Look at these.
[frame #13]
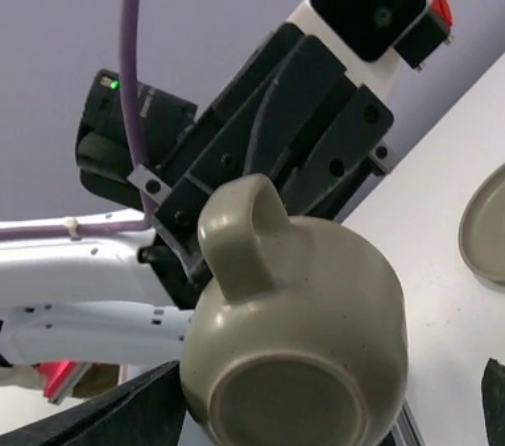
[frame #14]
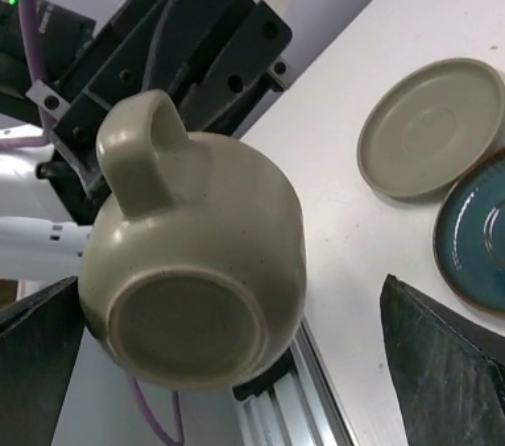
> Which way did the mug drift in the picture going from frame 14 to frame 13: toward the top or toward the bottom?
Toward the bottom
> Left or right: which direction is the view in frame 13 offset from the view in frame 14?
Left
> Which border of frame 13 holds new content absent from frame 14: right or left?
Left
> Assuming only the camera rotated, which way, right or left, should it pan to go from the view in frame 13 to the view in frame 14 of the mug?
Right
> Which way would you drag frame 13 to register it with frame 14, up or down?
Up
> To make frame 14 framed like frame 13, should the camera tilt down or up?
Up
